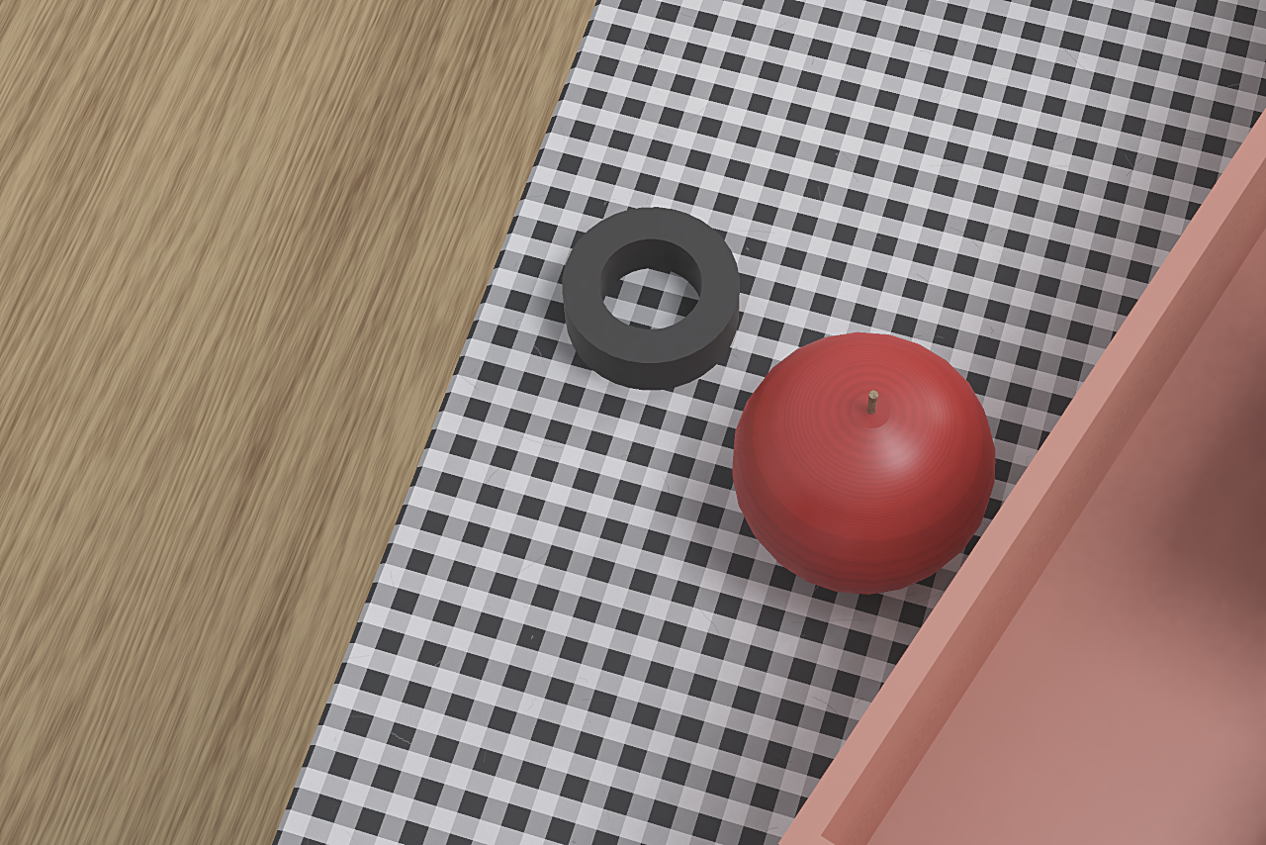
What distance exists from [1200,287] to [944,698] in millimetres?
137

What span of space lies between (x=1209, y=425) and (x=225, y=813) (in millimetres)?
741

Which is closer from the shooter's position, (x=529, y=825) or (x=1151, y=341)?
(x=1151, y=341)

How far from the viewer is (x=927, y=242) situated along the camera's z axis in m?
0.741

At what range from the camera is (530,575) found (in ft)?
2.282

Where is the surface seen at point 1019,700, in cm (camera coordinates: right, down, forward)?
(11.3, 8.1, 67.1)

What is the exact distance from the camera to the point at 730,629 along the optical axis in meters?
0.686

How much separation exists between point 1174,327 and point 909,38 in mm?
178

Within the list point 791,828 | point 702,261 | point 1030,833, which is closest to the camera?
point 791,828

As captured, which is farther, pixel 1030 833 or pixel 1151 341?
pixel 1030 833

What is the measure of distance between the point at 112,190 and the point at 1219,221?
992 millimetres

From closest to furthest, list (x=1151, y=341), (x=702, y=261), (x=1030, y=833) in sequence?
1. (x=1151, y=341)
2. (x=1030, y=833)
3. (x=702, y=261)

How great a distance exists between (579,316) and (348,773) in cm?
15.6

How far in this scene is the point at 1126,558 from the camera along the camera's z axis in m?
0.689

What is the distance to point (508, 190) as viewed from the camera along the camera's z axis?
57.34 inches

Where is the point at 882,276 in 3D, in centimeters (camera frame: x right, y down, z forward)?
(8.0, -4.7, 73.6)

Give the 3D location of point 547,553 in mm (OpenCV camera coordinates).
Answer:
(-26, 40, 698)

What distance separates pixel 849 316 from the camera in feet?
2.396

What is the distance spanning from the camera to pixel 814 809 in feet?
1.770

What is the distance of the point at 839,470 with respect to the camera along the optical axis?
635 millimetres

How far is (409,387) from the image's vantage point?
1399 millimetres

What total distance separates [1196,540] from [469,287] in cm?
79.3
